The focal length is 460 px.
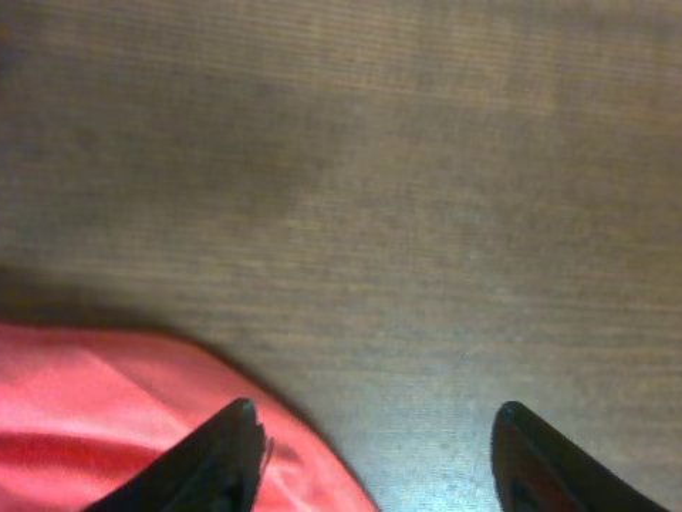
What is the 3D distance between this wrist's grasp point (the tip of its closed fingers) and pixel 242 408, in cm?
2.7

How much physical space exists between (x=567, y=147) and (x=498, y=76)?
40mm

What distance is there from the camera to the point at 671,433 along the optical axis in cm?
18.4

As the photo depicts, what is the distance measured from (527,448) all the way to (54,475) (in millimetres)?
151

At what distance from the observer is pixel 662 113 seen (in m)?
0.186

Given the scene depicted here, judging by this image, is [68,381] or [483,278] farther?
[483,278]

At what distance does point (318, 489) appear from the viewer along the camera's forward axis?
16.5cm

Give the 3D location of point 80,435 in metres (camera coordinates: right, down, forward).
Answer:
(-0.084, 0.058, 0.155)

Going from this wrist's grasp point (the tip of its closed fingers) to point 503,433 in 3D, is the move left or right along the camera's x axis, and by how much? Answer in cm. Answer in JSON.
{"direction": "right", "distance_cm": 2.5}

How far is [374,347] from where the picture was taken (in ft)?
0.552

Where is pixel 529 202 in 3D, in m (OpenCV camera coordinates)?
(0.075, -0.021, 0.177)

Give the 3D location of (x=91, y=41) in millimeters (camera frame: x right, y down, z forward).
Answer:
(-82, -71, 158)

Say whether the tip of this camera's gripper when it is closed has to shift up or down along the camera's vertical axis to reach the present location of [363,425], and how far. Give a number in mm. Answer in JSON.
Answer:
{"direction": "down", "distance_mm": 27}

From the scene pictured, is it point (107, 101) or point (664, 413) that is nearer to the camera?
point (107, 101)

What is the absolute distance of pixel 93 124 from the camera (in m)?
0.157

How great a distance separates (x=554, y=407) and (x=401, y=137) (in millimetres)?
122

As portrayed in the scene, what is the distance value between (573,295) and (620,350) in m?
0.032

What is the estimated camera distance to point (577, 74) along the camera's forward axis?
7.12 inches

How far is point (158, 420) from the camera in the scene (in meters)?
0.158

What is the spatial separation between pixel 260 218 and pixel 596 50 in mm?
153

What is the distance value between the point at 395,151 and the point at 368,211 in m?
0.025

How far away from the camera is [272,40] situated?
0.543 ft

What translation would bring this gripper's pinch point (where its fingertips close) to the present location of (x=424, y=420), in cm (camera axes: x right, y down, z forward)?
(2.4, 2.7, 7.6)

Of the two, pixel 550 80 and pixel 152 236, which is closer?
pixel 152 236

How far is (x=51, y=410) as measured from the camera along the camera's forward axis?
15.4cm
